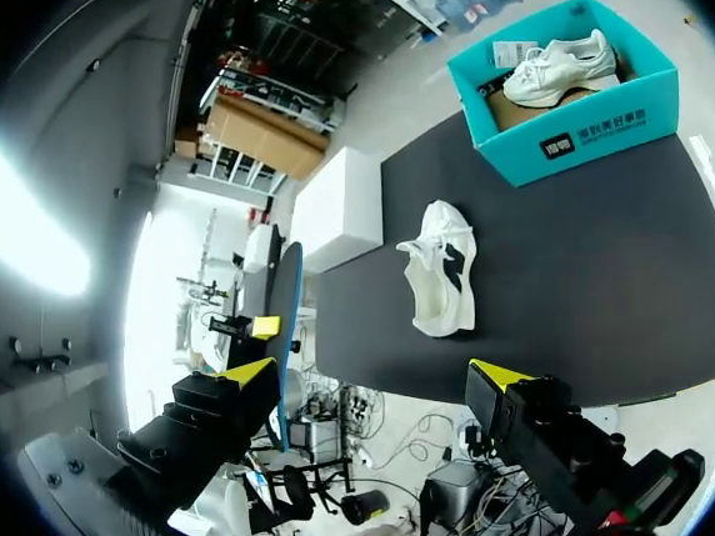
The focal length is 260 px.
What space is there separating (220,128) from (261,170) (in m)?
1.867

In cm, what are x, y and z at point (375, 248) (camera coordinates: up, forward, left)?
(5.9, 77.6, -5.3)

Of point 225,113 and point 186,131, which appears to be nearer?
point 225,113

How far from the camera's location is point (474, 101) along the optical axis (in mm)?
428

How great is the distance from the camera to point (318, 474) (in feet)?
6.192

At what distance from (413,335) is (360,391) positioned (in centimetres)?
150.6

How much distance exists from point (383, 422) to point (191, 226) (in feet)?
14.950

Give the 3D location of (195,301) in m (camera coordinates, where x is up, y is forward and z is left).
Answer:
(-0.221, 1.531, 1.091)

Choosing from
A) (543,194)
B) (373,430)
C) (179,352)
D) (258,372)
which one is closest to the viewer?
(258,372)

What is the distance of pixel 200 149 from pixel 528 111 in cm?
509.7

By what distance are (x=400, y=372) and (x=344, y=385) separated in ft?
5.177

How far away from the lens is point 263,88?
273.9 cm

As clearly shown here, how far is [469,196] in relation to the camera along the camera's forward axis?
0.533m

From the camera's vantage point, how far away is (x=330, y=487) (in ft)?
6.134

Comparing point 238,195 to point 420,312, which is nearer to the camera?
point 420,312

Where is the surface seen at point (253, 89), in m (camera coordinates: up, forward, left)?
(2.328, 2.690, 1.405)

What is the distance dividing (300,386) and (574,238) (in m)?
0.609

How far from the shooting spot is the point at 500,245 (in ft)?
1.489

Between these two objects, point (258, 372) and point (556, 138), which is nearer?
point (258, 372)

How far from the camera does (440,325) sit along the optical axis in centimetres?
44.4

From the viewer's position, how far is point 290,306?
0.920ft

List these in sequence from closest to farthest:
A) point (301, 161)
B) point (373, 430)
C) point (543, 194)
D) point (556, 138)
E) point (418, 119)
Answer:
point (556, 138), point (543, 194), point (373, 430), point (418, 119), point (301, 161)

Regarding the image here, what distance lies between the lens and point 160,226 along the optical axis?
12.588ft
